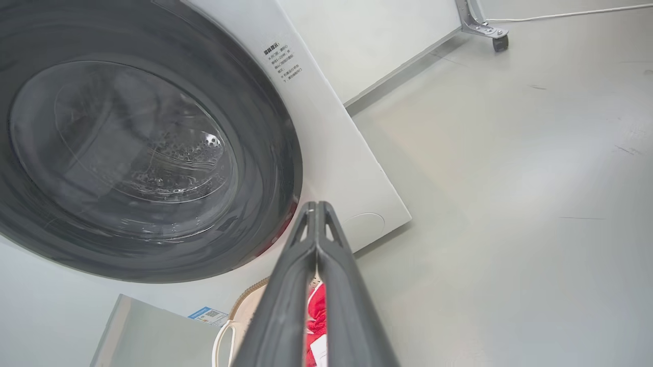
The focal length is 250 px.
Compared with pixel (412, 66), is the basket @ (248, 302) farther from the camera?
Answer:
No
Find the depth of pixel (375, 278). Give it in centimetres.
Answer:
59.0
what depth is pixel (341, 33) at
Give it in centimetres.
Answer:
83.8
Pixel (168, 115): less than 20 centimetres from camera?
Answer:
No
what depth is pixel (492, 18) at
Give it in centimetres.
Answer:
93.8
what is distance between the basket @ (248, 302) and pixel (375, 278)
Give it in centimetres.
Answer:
29.9
